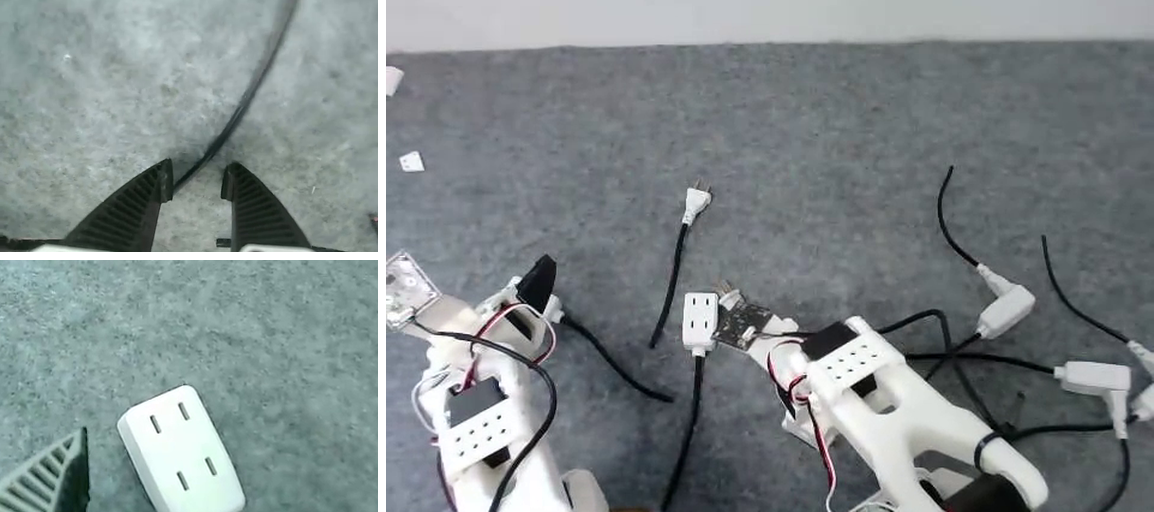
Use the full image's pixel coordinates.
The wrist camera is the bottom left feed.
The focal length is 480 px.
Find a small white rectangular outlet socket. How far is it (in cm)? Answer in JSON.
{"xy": [180, 461], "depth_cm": 14.0}
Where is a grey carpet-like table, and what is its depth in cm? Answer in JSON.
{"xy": [14, 261], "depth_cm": 16.3}
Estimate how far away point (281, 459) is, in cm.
16.4
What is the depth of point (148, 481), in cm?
14.2
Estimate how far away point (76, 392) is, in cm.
15.6
